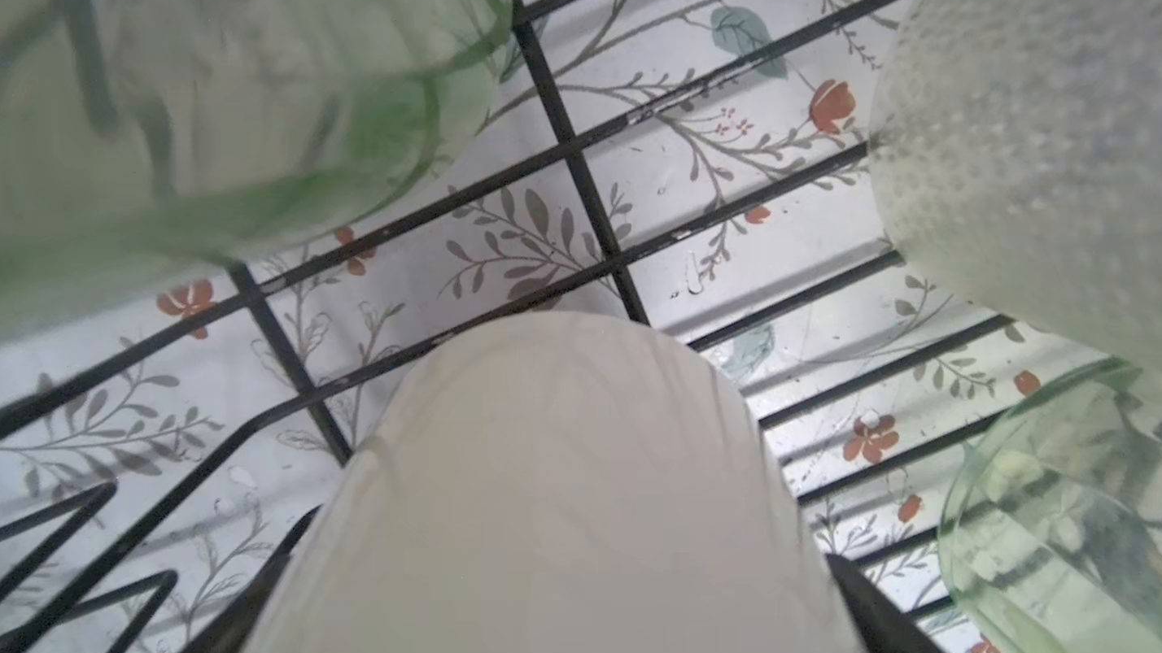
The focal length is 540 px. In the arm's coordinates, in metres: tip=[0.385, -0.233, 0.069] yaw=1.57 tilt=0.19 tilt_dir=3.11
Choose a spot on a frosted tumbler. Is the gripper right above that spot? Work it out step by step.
Frosted tumbler: at (1134, 150)
Spot straight below the gripper: (558, 398)
Error right in the picture: about 0.072 m
Error up in the picture: about 0.070 m
Picture right, in the arm's axes = (cos(yaw), sin(yaw)) = (cos(1.57), sin(1.57)) = (0.001, 1.000)
Picture up, in the arm's axes = (-sin(yaw), cos(yaw)) = (-1.000, 0.001)
Move = error right * picture right + error up * picture up = 0.072 * (0.001, 1.000) + 0.070 * (-1.000, 0.001) = (-0.070, 0.072) m
New position = tip + move = (0.385, -0.233) + (-0.070, 0.072) = (0.315, -0.161) m
Length of the move = sqrt((-0.070)^2 + 0.072^2) = 0.100 m
Lined up (within 0.02 m)? 0.100 >= 0.02, so no
